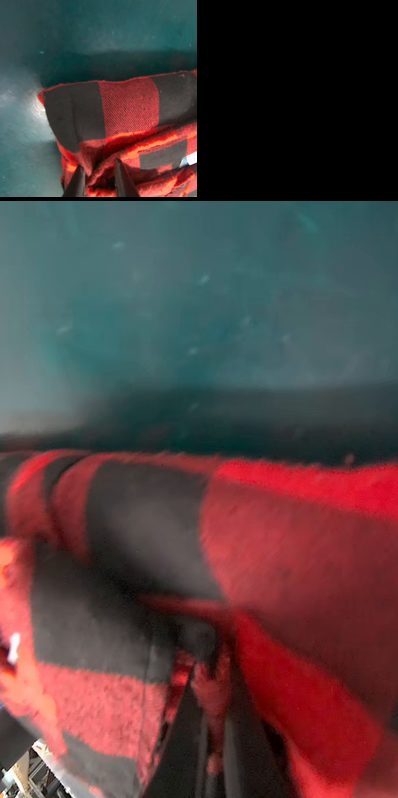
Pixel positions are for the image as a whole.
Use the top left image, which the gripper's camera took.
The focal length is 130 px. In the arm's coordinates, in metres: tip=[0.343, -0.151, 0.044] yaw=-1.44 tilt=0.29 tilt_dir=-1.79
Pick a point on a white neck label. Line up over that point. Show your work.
White neck label: at (193, 158)
Where the gripper would land: (100, 170)
Offset right in the picture ≈ 0.088 m
Offset up in the picture ≈ -0.014 m, ignoring height (the point only appears above the landing spot because of the viewpoint)
Picture right, in the arm's axes = (cos(yaw), sin(yaw)) = (cos(-1.44), sin(-1.44)) = (0.130, -0.991)
Picture up, in the arm's axes = (-sin(yaw), cos(yaw)) = (0.991, 0.130)
Move = offset right * picture right + offset up * picture up = 0.088 * (0.130, -0.991) + (-0.014) * (0.991, 0.130) = (-0.002, -0.089) m
Target = tip + move = (0.343, -0.151) + (-0.002, -0.089) = (0.341, -0.240) m
Distance to move = sqrt((-0.002)^2 + (-0.089)^2) = 0.089 m
Lined up before moving (within 0.02 m)? 0.089 >= 0.02, so no
